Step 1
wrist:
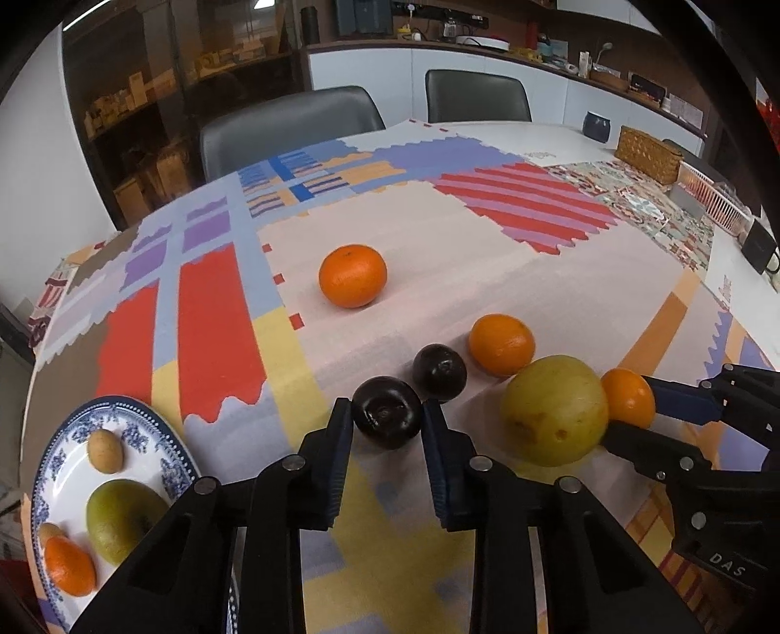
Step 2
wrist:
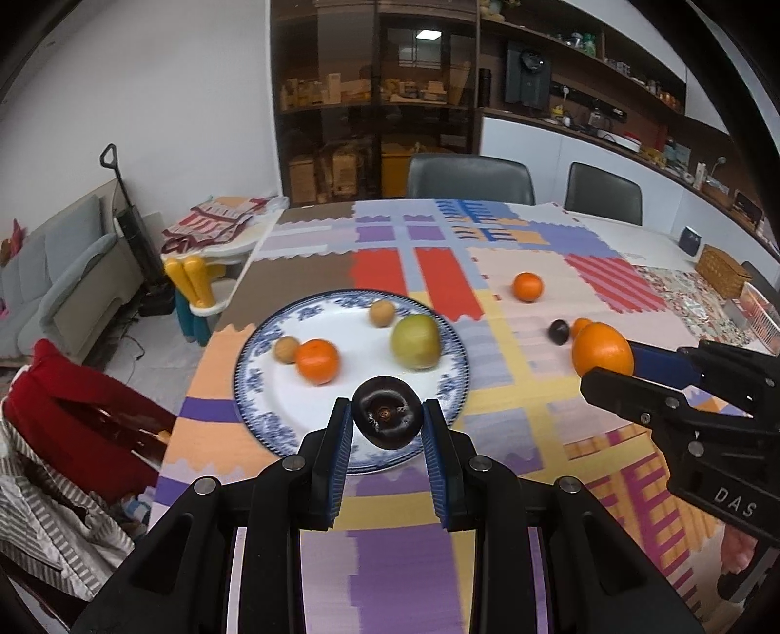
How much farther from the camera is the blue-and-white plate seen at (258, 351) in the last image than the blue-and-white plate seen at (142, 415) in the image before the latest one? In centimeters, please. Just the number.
15.2

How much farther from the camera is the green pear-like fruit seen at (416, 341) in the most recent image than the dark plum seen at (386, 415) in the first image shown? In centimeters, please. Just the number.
13.7

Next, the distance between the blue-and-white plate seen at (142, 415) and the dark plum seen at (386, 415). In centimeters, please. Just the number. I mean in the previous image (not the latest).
14.4

